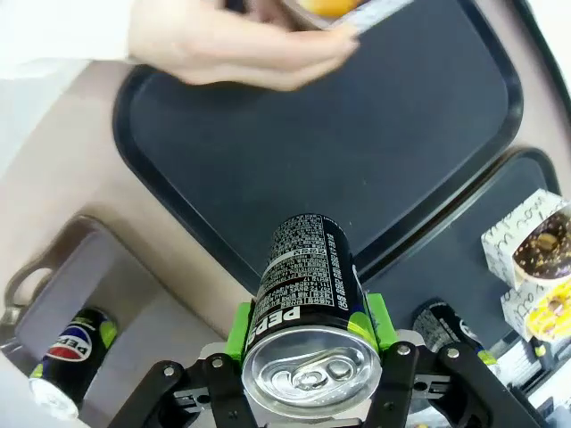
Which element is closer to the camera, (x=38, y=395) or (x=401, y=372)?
(x=401, y=372)

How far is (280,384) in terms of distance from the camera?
107 millimetres

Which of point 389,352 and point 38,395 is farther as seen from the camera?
point 38,395

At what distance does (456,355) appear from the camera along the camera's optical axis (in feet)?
0.303

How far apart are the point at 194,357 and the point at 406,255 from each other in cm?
24.4

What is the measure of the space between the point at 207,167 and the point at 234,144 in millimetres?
29

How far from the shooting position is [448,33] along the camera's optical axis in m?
0.236

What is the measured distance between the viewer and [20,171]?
24.1 centimetres

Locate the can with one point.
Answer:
(308, 299)

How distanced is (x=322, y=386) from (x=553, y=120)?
38.1 cm

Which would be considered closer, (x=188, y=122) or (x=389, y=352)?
(x=389, y=352)

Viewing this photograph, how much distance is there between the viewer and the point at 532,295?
1.018 ft

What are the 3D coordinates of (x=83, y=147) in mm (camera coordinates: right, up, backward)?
(-178, 63, -243)

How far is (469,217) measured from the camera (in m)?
0.296

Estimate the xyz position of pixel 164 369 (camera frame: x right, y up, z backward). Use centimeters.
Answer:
(-4.2, -5.3, -9.9)

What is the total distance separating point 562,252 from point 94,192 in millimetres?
456

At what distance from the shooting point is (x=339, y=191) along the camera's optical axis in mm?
274

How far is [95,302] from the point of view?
287 mm
